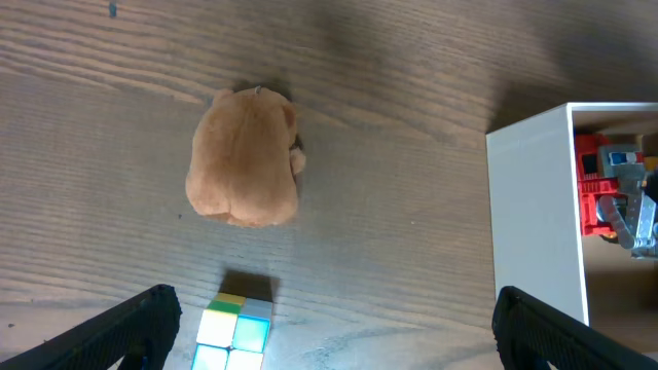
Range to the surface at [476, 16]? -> About 34.8 cm.
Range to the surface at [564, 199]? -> About 24.3 cm.
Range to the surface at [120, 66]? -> About 29.9 cm.
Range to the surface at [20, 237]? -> About 28.0 cm.
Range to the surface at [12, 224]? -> About 28.0 cm.
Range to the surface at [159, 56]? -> About 30.4 cm.
